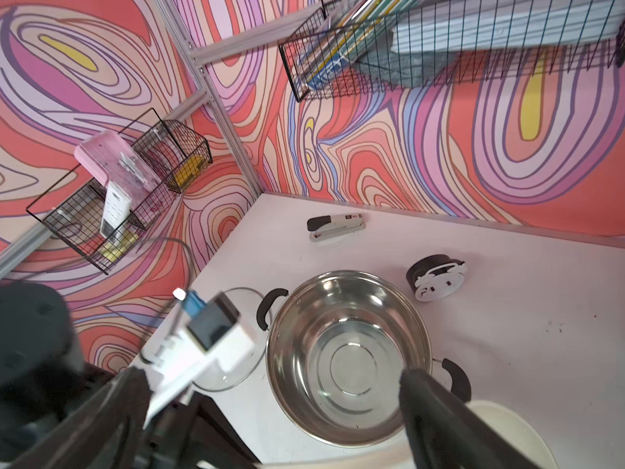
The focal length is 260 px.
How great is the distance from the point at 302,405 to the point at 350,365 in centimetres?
12.1

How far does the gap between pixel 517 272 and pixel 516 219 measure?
0.13m

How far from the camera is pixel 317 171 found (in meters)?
0.82

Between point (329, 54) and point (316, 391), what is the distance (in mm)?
537

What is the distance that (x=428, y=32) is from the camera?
321 mm

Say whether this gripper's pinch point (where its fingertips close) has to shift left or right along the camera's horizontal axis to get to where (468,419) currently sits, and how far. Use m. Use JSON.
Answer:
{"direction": "right", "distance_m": 0.052}

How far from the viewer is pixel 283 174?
908 millimetres

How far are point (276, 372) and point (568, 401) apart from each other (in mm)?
423

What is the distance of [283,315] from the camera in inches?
20.16

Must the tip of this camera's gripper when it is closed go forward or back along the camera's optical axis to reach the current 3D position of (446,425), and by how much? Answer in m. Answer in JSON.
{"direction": "back", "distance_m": 0.017}

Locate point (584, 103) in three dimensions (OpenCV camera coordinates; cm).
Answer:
(41.4, -18.9, 46.7)

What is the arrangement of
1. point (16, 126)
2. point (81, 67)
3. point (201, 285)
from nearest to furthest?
point (16, 126) → point (81, 67) → point (201, 285)

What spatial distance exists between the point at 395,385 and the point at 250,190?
749mm

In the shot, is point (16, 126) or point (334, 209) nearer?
point (16, 126)

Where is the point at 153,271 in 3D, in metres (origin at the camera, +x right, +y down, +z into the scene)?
(-0.474, 0.101, 0.723)

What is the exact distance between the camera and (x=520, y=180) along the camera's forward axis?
0.58 meters

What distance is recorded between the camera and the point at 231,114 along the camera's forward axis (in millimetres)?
814

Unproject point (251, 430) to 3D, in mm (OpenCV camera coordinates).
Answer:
(-119, 350, 492)

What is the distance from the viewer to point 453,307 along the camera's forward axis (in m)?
0.55

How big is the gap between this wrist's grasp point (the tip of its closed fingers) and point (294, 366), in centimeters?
45.7

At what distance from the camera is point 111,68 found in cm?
55.7

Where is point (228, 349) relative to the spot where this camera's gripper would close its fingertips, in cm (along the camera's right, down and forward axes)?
(-4.9, 2.7, 8.9)

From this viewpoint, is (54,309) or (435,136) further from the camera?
(435,136)

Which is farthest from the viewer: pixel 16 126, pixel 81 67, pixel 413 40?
pixel 81 67

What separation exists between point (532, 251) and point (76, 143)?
98.0 centimetres

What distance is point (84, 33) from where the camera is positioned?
1.658ft
